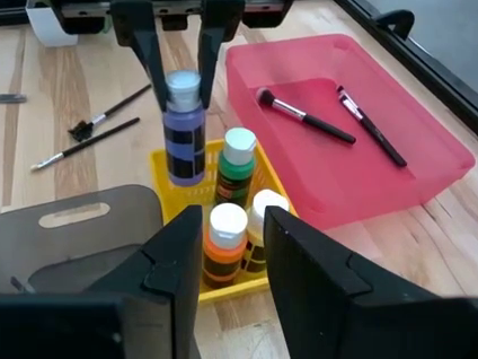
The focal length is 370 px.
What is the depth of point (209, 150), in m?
0.376
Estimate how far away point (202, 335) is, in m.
0.306
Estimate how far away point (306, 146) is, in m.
0.459
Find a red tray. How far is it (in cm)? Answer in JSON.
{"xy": [346, 184], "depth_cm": 42.0}
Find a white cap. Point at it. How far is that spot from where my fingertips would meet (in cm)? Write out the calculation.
Where the fingertips would meet: pixel (235, 219), depth: about 10.9 cm
White cap: pixel (228, 216), depth: about 26.3 cm
Forward = object depth - fingertip depth = 26.3 - 10.9 = 15.4 cm
Right of the fingertips: about 1.0 cm
Down from the fingertips: about 2.4 cm
Straight-line distance = sqrt(forward^2 + right^2 + down^2) = sqrt(15.4^2 + 1.0^2 + 2.4^2) = 15.6 cm
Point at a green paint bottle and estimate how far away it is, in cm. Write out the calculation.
Location: (236, 171)
Edge pixels: (219, 164), (254, 169)
Size in the image = sqrt((254 - 219)^2 + (169 - 164)^2) = 35 px
Real size: about 3.1 cm
Distance from the camera = focal length * real size / size in the image = 370 * 3.1 / 35 = 32.8 cm
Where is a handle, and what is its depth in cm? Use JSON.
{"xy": [308, 117], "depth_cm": 47.4}
